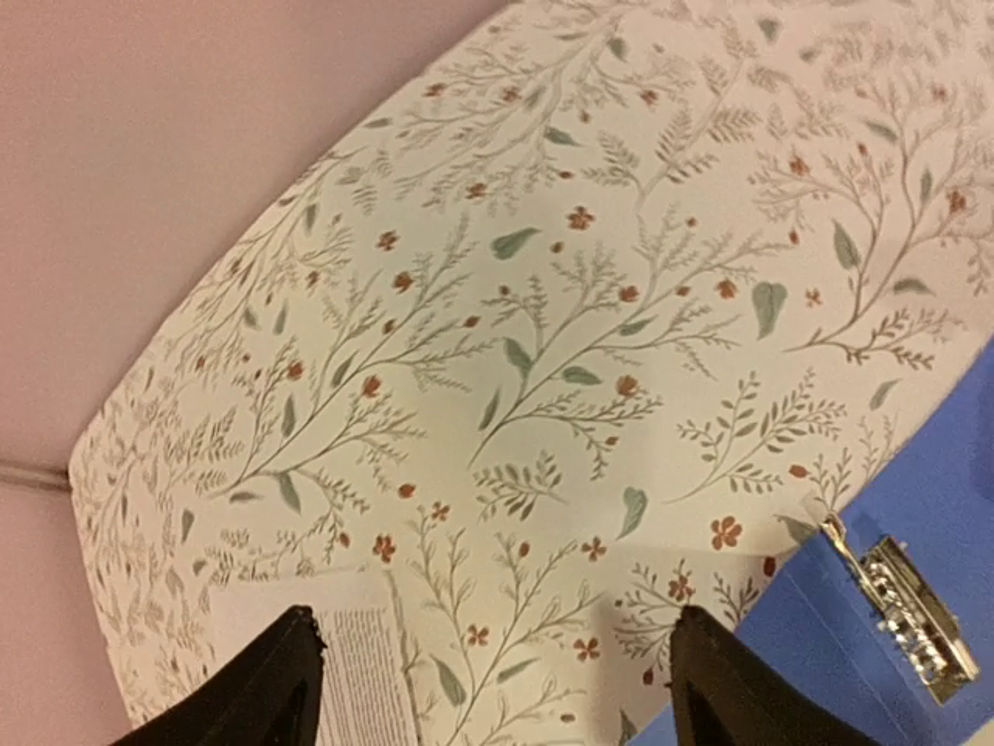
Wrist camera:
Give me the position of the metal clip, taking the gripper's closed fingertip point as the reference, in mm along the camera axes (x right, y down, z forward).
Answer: (212, 75, 89)
